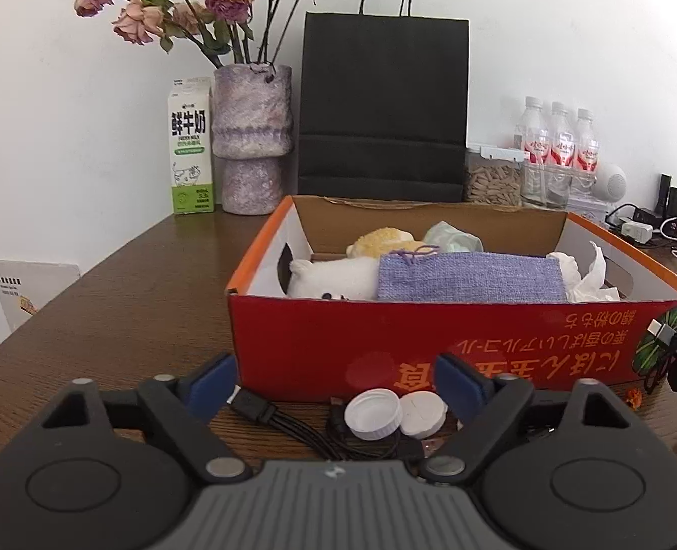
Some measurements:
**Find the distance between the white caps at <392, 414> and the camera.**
Roughly 186 millimeters.

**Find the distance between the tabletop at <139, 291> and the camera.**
Roughly 337 millimeters.

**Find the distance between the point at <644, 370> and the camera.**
Roughly 204 millimeters.

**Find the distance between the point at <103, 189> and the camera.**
Roughly 693 millimeters.

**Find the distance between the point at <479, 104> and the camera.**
Roughly 607 millimeters.

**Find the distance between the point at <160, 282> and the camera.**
Roughly 359 millimeters.

